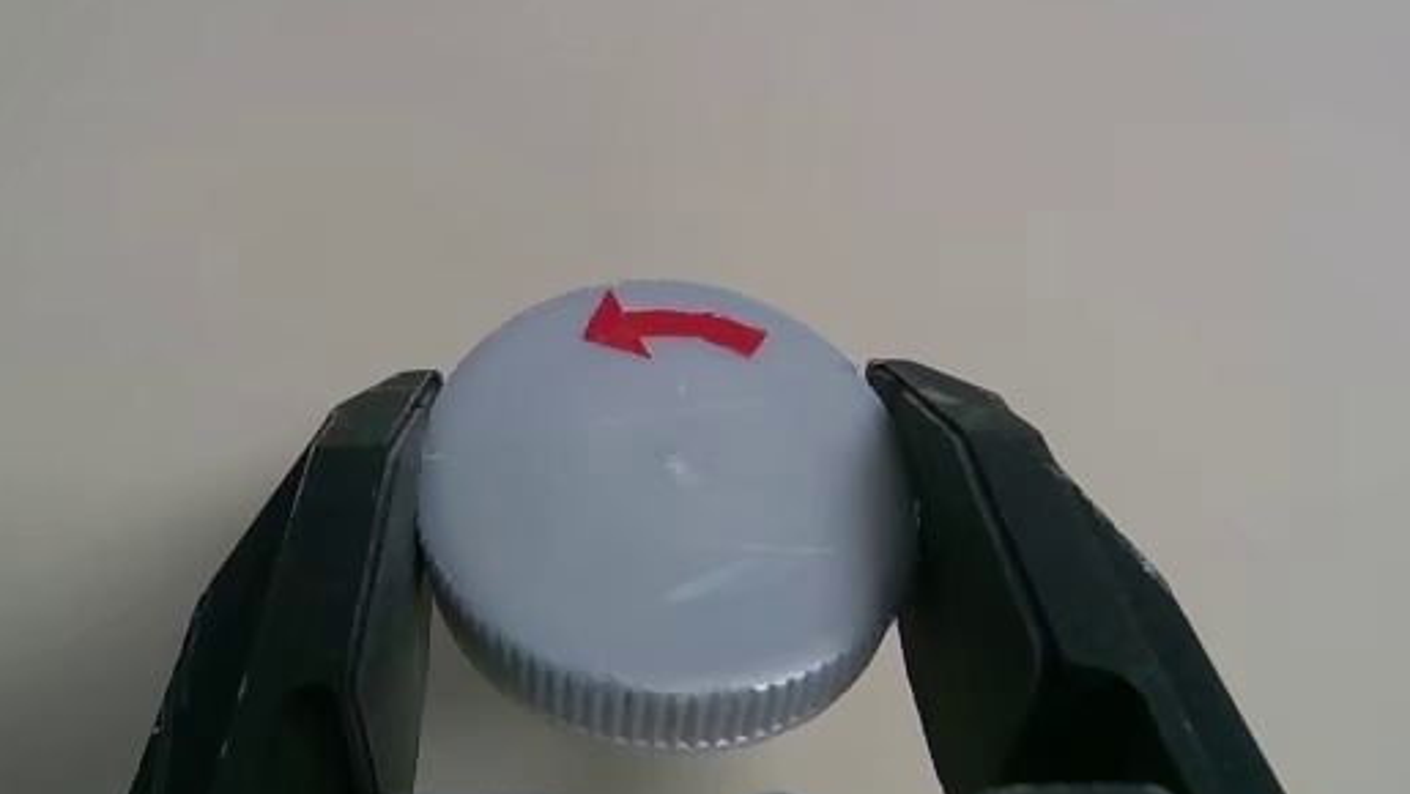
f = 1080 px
1. What's the actual width across the grey cap at (661,535)? No need to be exact.
roughly 5 centimetres
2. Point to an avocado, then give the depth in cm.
avocado not found
